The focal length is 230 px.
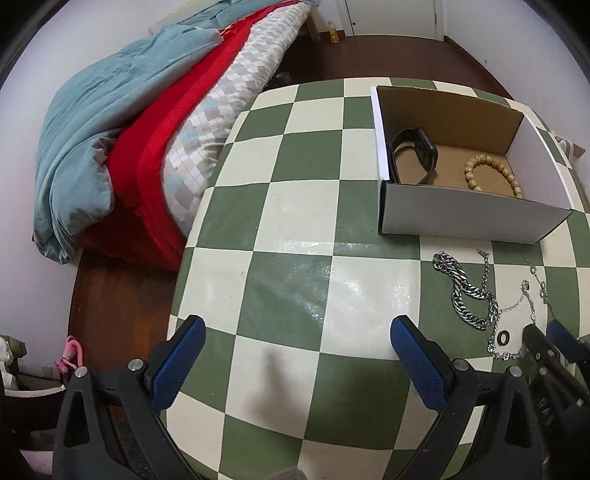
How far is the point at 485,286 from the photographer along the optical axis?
141mm

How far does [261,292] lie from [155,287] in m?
0.84

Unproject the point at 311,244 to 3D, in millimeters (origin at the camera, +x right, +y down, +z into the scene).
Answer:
(12, -5, 201)

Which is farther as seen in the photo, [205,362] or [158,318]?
[158,318]

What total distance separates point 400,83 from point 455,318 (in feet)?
1.11

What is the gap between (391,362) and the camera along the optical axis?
0.15m

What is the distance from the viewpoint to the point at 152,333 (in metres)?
0.74

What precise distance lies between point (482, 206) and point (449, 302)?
0.08m

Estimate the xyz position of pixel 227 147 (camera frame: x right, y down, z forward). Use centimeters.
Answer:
(-9.9, -14.8, 29.0)

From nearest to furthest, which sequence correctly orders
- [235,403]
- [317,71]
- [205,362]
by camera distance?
[235,403] < [205,362] < [317,71]

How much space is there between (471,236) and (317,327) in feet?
0.51

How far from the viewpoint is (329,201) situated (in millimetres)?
212

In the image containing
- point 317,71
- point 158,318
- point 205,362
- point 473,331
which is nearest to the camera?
point 473,331

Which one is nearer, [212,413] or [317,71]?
[212,413]

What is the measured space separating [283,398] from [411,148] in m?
0.27

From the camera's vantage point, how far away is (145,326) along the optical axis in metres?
0.76

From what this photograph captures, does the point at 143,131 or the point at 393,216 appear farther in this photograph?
the point at 143,131

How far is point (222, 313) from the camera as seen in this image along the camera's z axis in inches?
7.86

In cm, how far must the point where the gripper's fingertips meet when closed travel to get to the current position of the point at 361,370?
7.8

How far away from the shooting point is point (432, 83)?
9.45 inches

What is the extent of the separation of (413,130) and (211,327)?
277mm

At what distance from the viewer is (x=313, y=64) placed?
1.16 meters

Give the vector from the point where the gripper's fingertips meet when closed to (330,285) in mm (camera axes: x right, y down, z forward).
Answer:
(28, -6, 52)

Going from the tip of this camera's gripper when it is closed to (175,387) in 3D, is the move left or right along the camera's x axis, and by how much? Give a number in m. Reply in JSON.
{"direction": "left", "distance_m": 0.049}

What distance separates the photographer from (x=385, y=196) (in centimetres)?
13.6

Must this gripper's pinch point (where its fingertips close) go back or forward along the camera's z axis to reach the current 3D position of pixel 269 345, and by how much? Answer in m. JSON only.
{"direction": "forward", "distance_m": 0.047}

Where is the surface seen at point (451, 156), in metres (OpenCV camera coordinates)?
(0.168, -0.103, 0.189)
